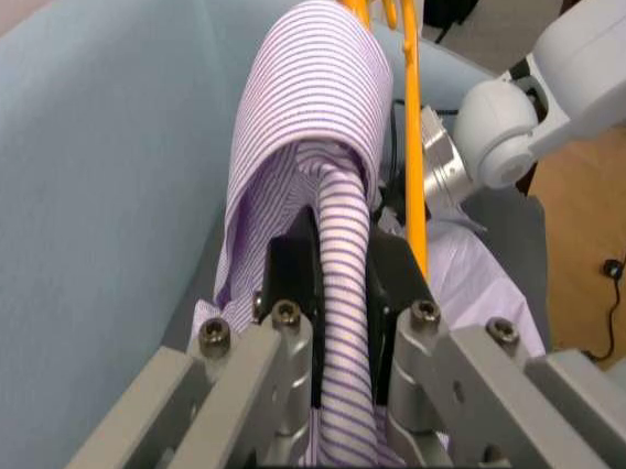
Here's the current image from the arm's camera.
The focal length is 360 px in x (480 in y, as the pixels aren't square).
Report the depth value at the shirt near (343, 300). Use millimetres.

approximately 112 mm

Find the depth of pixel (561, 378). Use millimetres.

approximately 74 mm

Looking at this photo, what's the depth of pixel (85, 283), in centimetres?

approximately 47.7 cm

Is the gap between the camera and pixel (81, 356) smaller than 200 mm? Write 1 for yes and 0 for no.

0

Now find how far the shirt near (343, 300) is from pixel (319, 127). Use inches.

approximately 1.8 in

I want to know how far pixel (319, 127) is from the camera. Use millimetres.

approximately 125 mm

